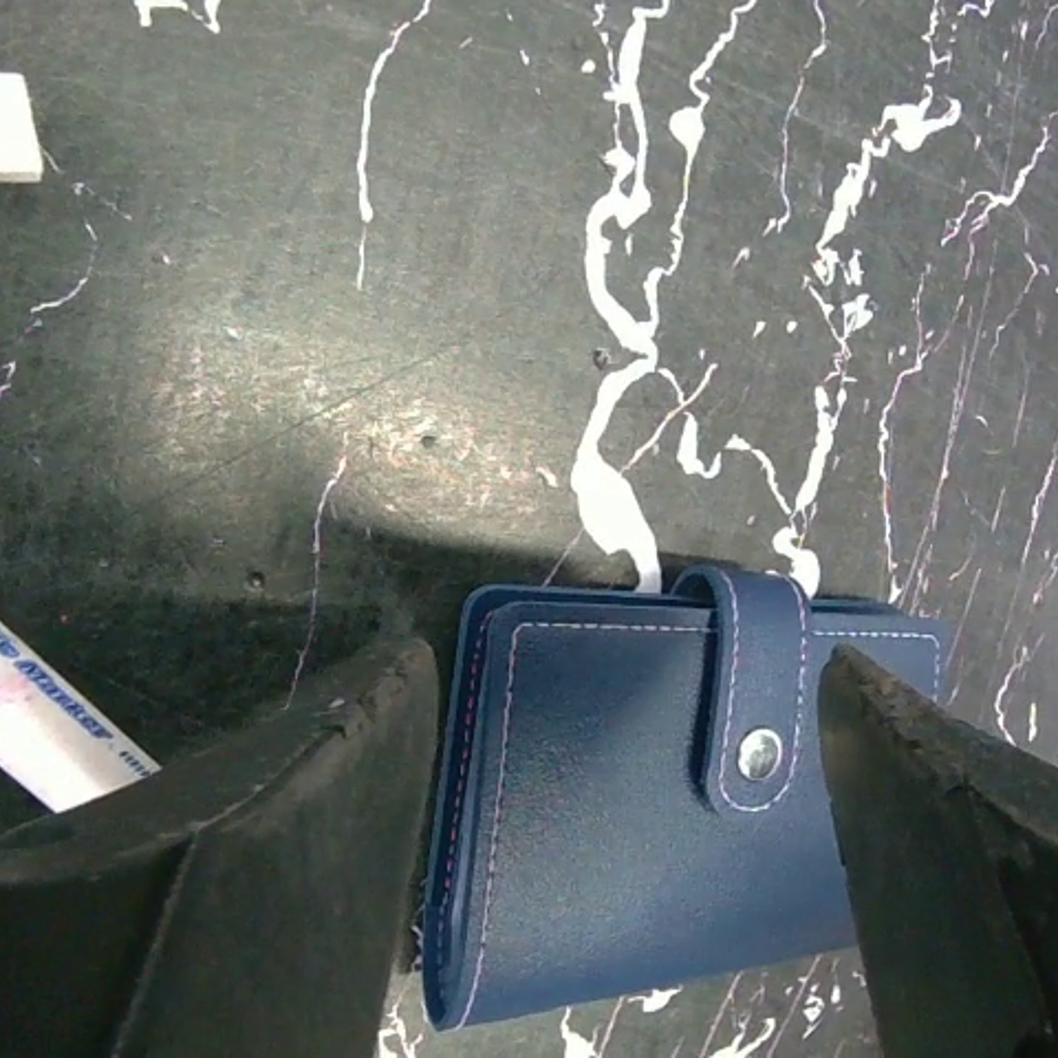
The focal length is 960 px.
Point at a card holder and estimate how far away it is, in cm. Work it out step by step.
Position in the image: (631, 858)
Endpoints: (662, 984), (708, 568)
Apparent span = √((708 − 662)² + (984 − 568)²) = 419 px
Physical span ≈ 7.8 cm
Distance = focal length × physical span ÷ apparent span = 960 × 7.8 ÷ 419 = 17.9 cm
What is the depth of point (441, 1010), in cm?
15.8
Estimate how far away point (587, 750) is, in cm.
16.0
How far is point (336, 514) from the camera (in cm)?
15.1
